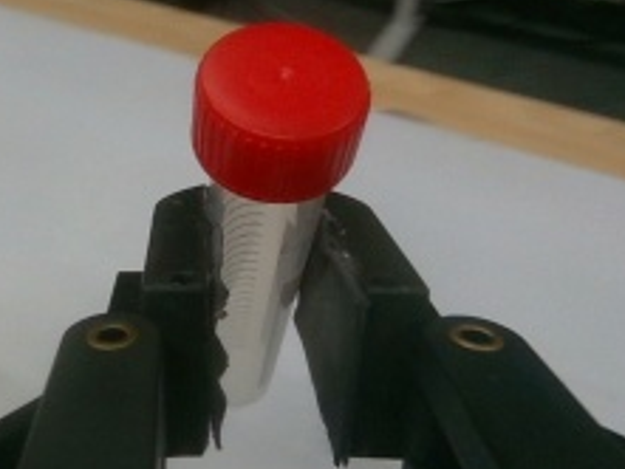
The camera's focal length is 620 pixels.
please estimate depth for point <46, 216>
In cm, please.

32.7 cm, roughly.

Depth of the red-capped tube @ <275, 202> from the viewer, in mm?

About 62 mm from the camera.

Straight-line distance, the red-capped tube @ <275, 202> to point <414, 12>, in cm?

About 183.4 cm.

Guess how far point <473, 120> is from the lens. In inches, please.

Looks like 18.6 in.

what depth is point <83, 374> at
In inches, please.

Roughly 2.4 in.

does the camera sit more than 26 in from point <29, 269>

no

